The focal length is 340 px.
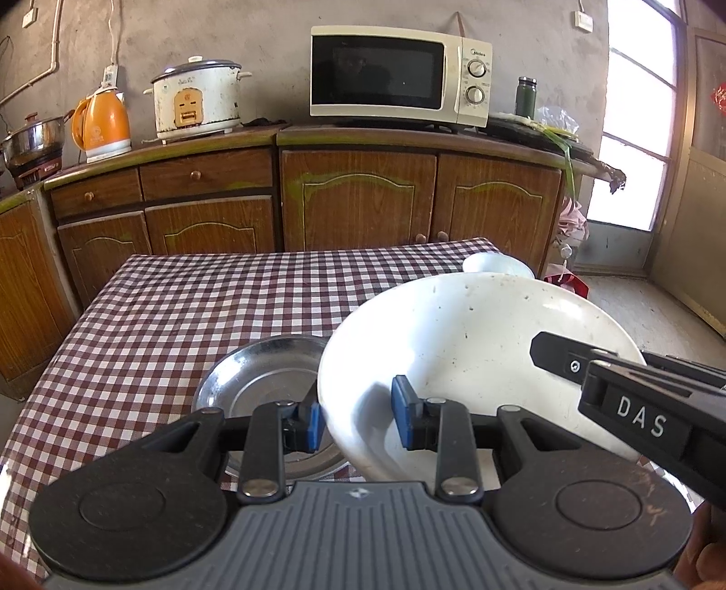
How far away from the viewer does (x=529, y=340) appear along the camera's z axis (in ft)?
0.560

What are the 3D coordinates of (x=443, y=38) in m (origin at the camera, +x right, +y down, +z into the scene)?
(0.199, -0.658, 0.607)

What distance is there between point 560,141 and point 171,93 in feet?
3.367

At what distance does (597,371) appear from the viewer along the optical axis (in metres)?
0.088

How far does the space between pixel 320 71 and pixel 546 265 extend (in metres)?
0.839

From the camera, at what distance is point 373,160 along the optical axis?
72.3 cm

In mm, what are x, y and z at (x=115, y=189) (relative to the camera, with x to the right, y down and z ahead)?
(-660, -321, 686)

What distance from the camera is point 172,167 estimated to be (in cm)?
68.6

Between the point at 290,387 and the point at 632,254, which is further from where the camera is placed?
the point at 632,254

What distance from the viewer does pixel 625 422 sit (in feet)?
0.248

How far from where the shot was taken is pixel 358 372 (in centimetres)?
14.9

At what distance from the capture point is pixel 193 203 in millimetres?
746

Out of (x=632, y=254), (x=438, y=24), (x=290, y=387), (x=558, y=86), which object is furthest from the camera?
(x=632, y=254)

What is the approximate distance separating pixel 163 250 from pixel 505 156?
92.9cm

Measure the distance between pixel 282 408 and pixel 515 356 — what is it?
0.439 ft

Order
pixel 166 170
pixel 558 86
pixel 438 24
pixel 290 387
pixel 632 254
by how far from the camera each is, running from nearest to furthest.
pixel 290 387, pixel 166 170, pixel 438 24, pixel 558 86, pixel 632 254

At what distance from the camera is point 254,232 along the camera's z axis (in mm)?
808

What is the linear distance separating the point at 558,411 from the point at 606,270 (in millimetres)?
2078

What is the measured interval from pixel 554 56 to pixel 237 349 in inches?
60.19

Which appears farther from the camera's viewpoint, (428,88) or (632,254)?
(632,254)

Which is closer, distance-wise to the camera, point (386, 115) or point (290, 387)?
point (290, 387)

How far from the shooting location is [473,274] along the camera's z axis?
0.595 ft

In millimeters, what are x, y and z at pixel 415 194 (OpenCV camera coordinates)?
(130, -276, 773)
